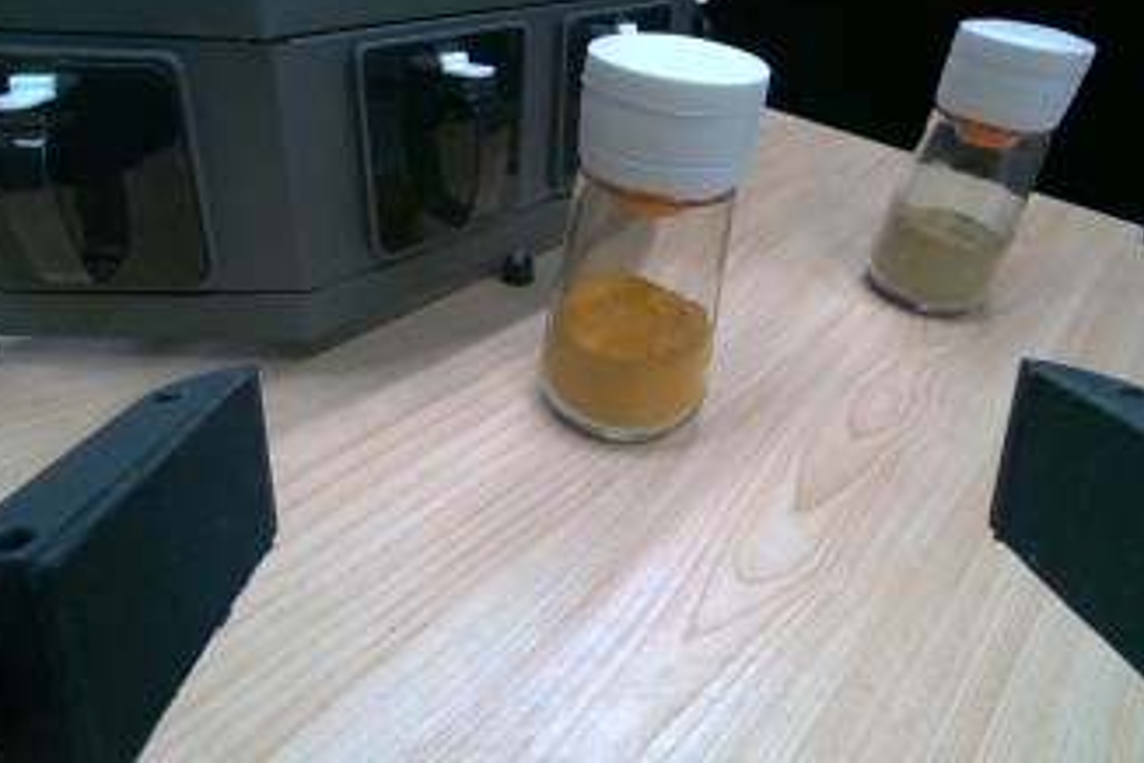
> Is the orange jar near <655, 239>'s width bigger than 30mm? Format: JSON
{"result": true}
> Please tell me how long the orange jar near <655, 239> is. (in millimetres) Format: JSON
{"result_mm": 147}
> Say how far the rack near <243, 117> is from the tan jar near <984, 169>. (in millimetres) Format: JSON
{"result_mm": 335}
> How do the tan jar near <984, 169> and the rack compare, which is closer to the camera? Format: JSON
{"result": "rack"}
